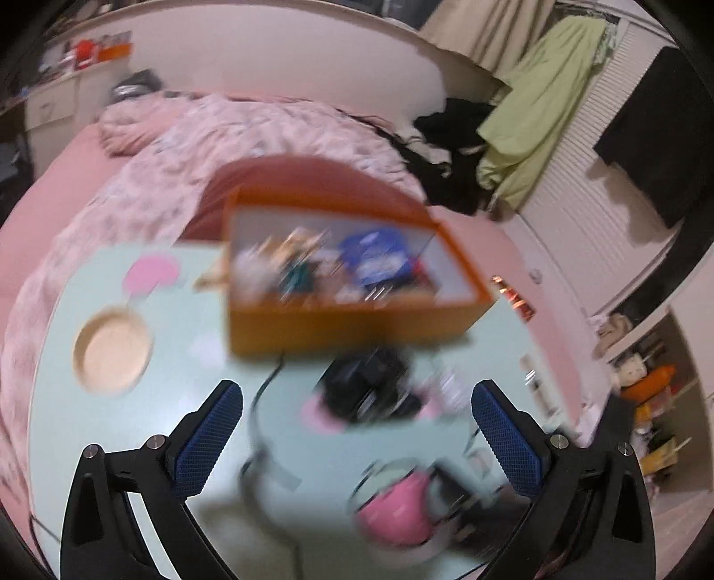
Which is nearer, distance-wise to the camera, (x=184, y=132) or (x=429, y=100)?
(x=184, y=132)

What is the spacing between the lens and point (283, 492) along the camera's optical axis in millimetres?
142

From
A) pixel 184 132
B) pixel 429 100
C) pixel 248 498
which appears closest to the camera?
pixel 248 498

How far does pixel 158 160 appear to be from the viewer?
0.42 metres

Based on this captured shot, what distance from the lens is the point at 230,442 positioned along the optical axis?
15.0cm

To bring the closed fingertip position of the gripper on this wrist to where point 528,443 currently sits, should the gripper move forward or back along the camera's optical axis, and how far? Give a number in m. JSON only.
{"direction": "back", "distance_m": 0.069}

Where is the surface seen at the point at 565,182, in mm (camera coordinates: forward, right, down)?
(779, 826, -477)

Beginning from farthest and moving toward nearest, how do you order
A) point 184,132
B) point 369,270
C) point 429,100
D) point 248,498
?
point 429,100 > point 184,132 > point 369,270 > point 248,498

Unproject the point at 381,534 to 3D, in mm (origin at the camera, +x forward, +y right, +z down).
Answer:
(139, 16, 163)

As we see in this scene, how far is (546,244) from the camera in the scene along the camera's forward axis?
907 millimetres

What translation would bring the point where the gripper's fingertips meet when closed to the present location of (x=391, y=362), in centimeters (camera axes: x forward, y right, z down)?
(6.8, 2.5, 1.0)

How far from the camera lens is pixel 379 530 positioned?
0.14m

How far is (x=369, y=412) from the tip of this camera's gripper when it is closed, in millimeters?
71

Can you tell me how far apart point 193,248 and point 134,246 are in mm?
72

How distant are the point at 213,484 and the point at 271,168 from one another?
0.34 m

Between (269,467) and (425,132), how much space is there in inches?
54.39

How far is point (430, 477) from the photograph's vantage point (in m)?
0.16

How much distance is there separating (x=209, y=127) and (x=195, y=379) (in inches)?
24.34

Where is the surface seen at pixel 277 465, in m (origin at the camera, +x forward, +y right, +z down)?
(0.153, -0.054, 0.109)

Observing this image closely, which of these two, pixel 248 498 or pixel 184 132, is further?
pixel 184 132

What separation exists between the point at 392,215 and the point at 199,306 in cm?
21.1

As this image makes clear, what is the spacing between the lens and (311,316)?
172mm

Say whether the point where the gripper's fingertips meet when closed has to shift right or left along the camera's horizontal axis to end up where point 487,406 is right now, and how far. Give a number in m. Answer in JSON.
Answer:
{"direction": "right", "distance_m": 0.050}

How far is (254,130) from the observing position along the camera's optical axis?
51.0cm

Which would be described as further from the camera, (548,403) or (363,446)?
(548,403)

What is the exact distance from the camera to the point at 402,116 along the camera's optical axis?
1081 mm

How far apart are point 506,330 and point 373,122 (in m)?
1.16
